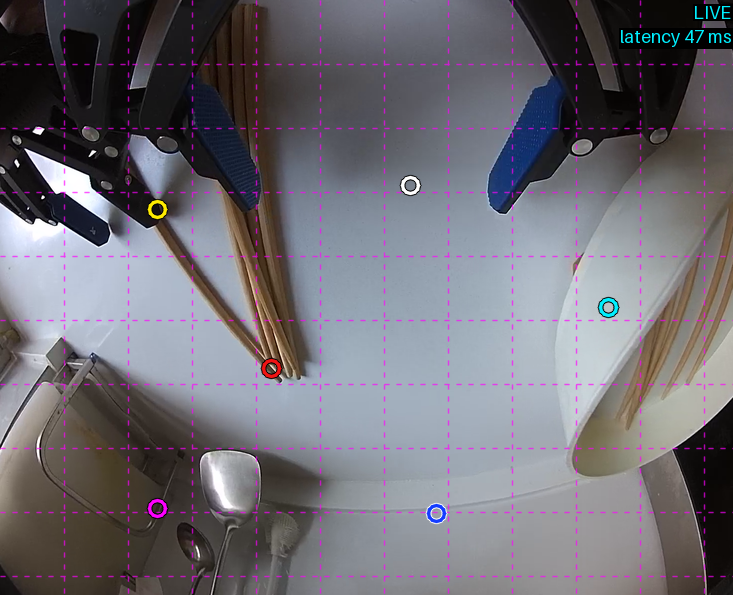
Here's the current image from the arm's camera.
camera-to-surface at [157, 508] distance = 28.3 cm
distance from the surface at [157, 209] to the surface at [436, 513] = 40.0 cm
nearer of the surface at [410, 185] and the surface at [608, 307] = The surface at [608, 307]
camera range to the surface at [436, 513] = 29.4 cm
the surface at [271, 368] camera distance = 22.0 cm
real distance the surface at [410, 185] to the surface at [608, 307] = 10.8 cm
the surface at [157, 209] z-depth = 14.6 cm
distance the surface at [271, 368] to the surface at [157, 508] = 34.1 cm
